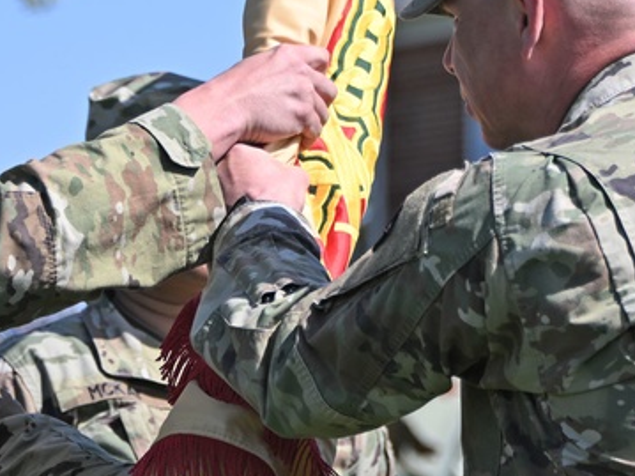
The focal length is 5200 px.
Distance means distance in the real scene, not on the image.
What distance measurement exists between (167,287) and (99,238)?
3.04 m

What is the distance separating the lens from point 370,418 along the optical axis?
25.6ft

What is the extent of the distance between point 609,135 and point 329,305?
19.8 inches

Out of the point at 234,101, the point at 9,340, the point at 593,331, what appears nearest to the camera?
the point at 593,331

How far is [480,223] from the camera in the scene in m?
7.49

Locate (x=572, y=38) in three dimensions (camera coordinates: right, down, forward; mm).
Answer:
(391, -307, 7988)

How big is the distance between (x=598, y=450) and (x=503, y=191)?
1.36 ft

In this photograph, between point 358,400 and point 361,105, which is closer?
point 358,400

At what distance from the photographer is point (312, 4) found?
10.2 m

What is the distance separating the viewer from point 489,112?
8.17 m

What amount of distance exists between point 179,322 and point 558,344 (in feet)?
6.44

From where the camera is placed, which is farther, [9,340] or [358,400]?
[9,340]

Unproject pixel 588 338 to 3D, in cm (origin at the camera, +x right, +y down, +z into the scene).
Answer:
(38, 14, 738)

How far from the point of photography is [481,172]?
7.59m

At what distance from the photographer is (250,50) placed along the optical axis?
33.1ft

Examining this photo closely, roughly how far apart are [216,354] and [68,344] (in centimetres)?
329

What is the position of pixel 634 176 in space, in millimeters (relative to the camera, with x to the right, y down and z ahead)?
(456, -89, 7493)

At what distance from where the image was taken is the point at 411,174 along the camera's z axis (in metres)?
58.0

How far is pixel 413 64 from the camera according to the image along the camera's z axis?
59.0 m

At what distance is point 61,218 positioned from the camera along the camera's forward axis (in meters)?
8.45

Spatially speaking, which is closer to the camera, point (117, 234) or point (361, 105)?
point (117, 234)

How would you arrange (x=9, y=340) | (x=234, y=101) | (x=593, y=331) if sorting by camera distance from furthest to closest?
(x=9, y=340)
(x=234, y=101)
(x=593, y=331)

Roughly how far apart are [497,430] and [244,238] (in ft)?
3.43
